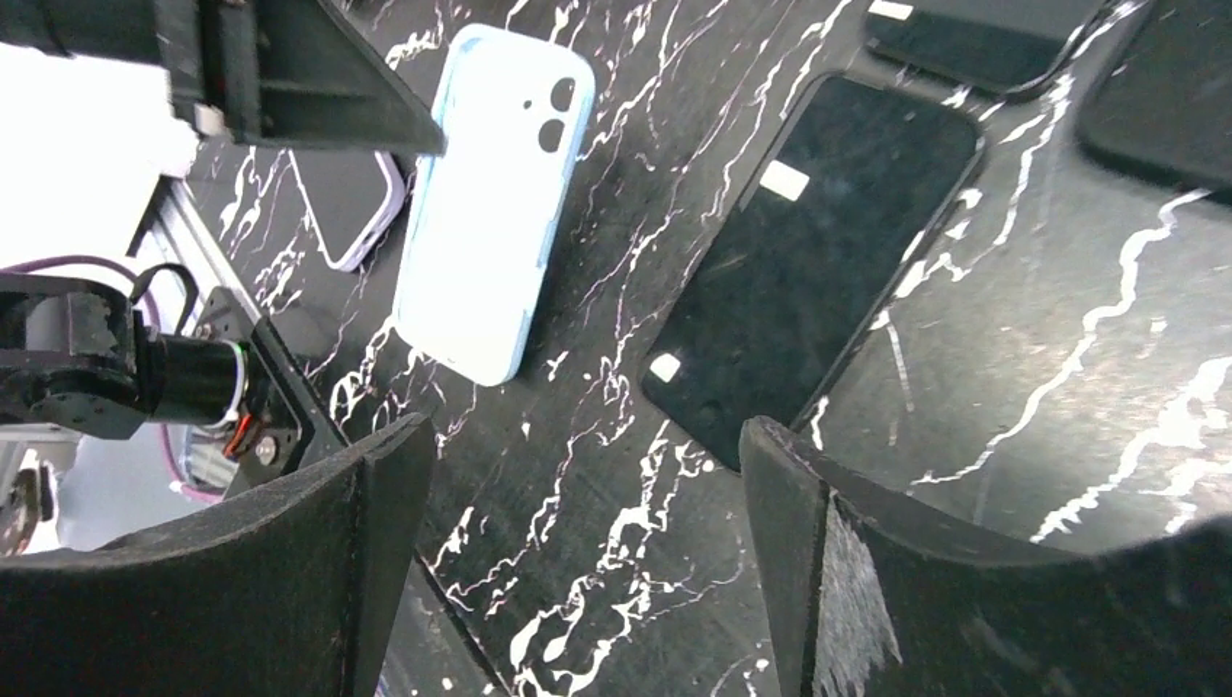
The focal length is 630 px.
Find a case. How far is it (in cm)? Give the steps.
Position in the image: (494, 204)
Edges: (441, 362), (531, 39)
Size in the image = √((531 - 441)² + (362 - 39)²) = 335 px
True size ≈ 15.4 cm
Distance = focal length × true size / size in the image = 630 × 15.4 / 335 = 29.0 cm
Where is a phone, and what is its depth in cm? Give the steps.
Position in the image: (814, 262)
Edges: (687, 430), (914, 98)
Size in the image = √((914 - 687)² + (430 - 98)²) = 402 px
True size ≈ 14.5 cm
Distance = focal length × true size / size in the image = 630 × 14.5 / 402 = 22.7 cm
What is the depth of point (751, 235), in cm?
25.0
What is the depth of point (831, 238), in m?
0.231
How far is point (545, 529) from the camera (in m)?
0.289
